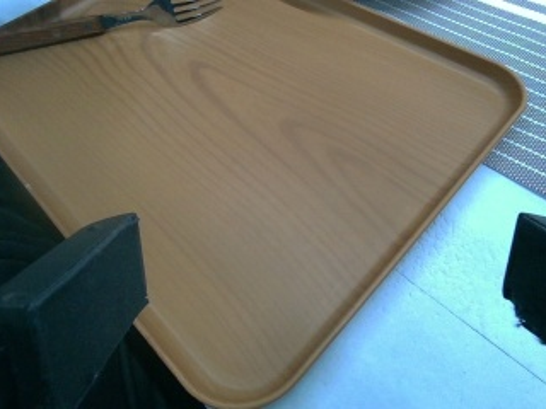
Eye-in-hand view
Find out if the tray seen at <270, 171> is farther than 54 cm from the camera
no
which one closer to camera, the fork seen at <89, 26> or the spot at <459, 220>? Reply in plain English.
Looks like the spot at <459, 220>.
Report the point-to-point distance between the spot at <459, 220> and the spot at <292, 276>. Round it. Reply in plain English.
About 10 cm apart.
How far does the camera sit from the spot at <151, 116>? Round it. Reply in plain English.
Depth: 26 cm.
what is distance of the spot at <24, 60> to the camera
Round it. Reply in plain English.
The spot at <24, 60> sits about 32 cm away.
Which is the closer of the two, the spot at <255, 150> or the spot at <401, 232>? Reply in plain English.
The closer one is the spot at <401, 232>.
